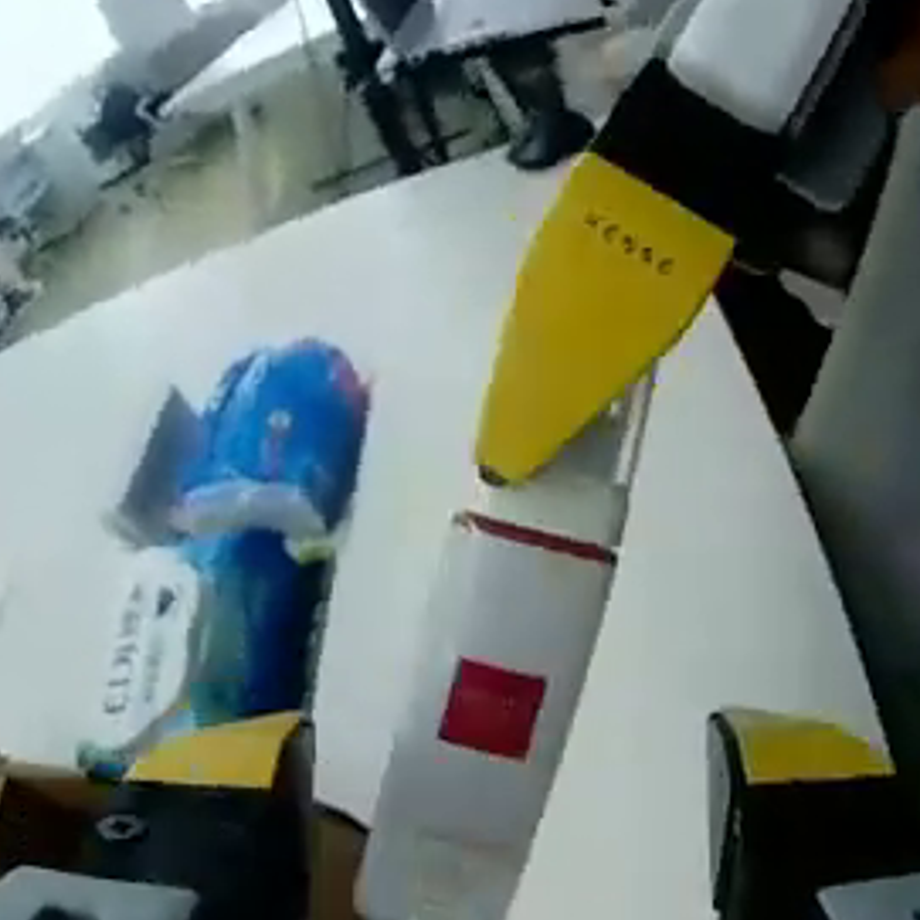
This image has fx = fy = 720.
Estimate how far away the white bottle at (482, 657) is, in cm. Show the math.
Physical size ≈ 2.5 cm
Edges: (425, 641), (578, 686)
Size in the image = sqrt((578 - 425)^2 + (686 - 641)^2) = 159 px
Distance = focal length * physical size / size in the image = 720 * 2.5 / 159 = 11.3 cm
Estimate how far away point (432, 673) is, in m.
0.108
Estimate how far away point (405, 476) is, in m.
0.427
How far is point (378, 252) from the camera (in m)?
0.644
